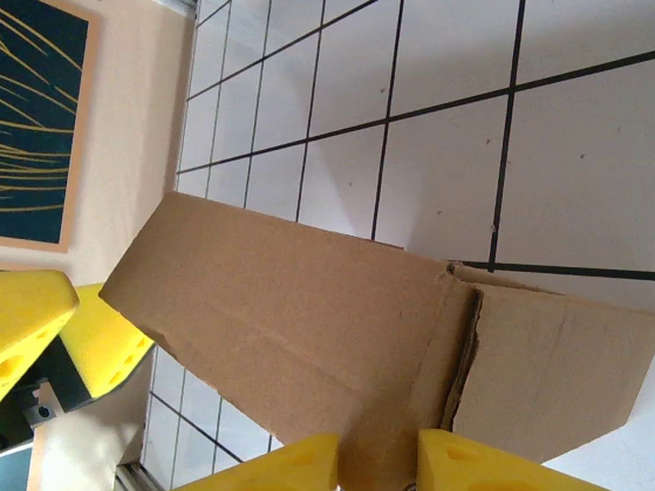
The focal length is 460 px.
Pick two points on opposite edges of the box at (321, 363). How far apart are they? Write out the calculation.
Real span: about 18.9 cm
Edges: (122, 313), (601, 434)
Apparent span = sqrt((601 - 122)^2 + (434 - 313)^2) = 494 px
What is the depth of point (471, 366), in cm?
9.6
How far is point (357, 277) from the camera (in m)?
0.10
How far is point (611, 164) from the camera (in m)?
0.22
